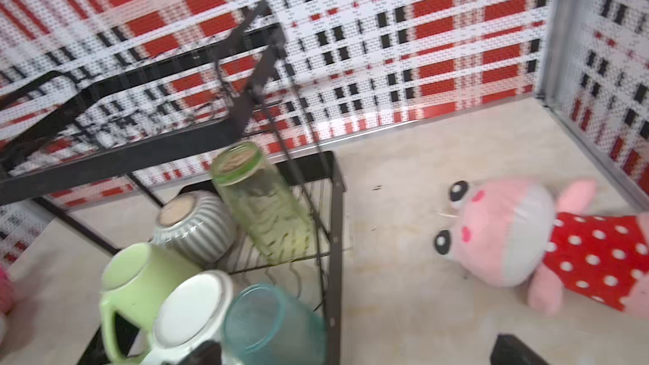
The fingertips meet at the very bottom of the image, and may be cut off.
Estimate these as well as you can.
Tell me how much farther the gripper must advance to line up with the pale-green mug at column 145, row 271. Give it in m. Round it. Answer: Approx. 0.17 m
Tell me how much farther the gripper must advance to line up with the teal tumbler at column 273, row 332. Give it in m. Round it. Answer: Approx. 0.09 m
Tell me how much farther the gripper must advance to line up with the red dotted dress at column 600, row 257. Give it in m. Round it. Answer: Approx. 0.14 m
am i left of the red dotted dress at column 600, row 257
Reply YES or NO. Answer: YES
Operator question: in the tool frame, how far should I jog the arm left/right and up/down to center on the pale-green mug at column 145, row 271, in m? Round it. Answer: Left by 0.23 m and down by 0.11 m
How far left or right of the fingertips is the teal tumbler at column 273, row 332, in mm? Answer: Left by 65 mm
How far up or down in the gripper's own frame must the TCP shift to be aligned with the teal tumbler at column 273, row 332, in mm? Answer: Down by 95 mm
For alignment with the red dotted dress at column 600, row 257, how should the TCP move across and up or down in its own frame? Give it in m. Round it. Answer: Right by 0.22 m and down by 0.07 m
